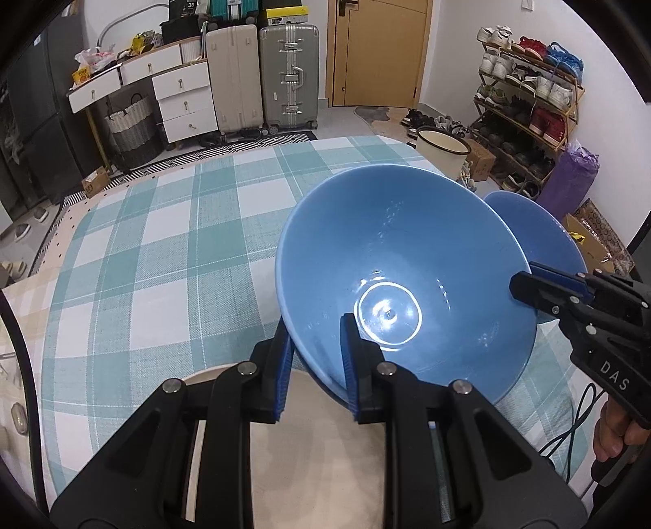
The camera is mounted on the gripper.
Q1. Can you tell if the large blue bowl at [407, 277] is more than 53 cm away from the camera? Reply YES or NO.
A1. NO

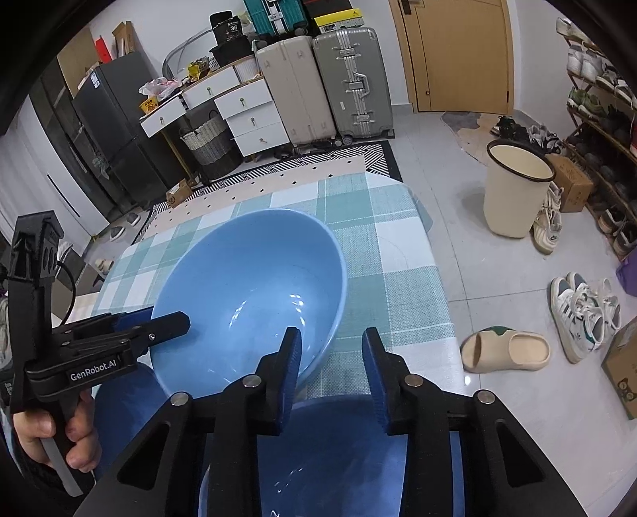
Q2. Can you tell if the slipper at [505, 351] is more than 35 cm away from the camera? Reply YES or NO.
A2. YES

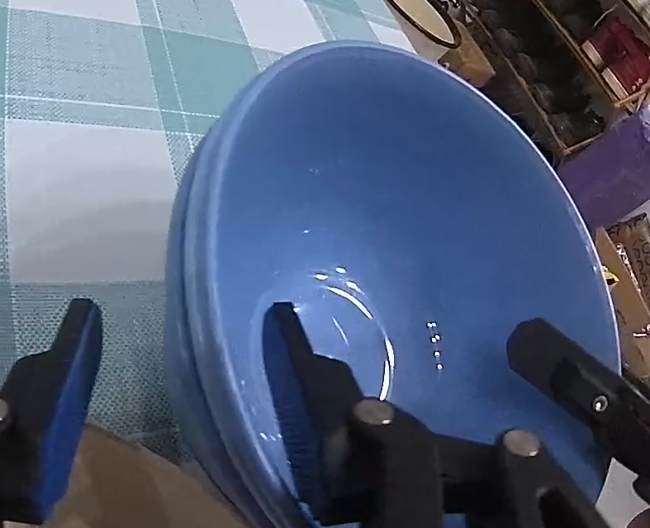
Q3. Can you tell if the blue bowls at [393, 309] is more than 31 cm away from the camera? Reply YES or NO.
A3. NO

